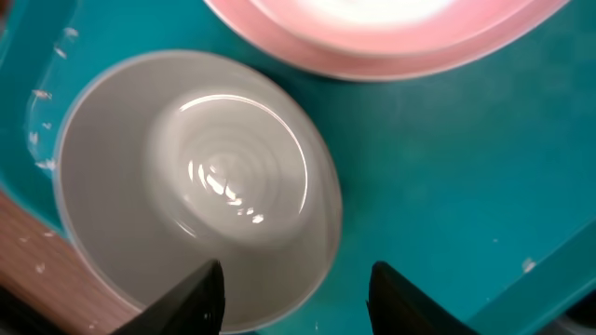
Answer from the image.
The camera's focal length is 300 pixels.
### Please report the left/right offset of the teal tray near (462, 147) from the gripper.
Right by 0.08 meters

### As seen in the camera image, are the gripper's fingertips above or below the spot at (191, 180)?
Below

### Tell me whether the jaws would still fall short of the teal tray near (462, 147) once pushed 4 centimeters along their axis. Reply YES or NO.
YES

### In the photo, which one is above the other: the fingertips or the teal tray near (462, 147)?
The teal tray near (462, 147)

